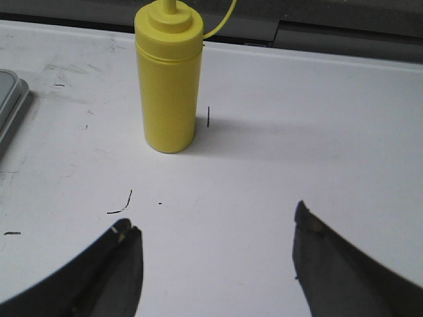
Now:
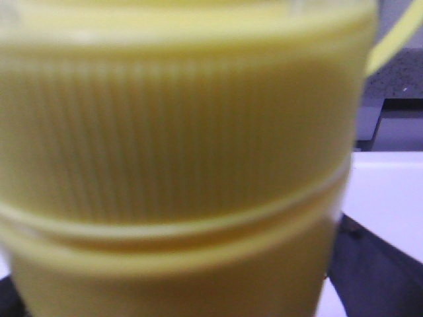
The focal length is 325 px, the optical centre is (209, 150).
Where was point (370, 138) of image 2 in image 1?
[272, 40]
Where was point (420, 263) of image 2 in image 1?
on the gripper
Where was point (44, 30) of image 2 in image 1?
out of view
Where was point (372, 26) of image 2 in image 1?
out of view
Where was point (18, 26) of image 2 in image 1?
out of view
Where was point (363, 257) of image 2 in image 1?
on the gripper
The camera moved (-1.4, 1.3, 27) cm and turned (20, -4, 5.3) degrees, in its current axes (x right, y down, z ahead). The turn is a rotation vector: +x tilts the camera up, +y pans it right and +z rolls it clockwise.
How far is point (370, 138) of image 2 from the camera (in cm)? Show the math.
Match in image 1: (272, 40)
Lens distortion: small
Corrected for the turn = (272, 40) rotated by (-20, 4, -5.3) degrees = (287, 150)
Disparity in x = 287 - 370 = -83 px
Pixels from centre = 287 - 209 = 78 px
Depth = (focal length · move right - pixels from centre · move ahead) / disparity = (325 · (-1.4) - 78 · 27) / (-83) = (-455 - 2106) / (-83) = -2561 / (-83) = 30.9 cm
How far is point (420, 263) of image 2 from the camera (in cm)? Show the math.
Match in image 1: it moves with the camera, so can't triangulate
Estimated depth ≈ 8.0 cm
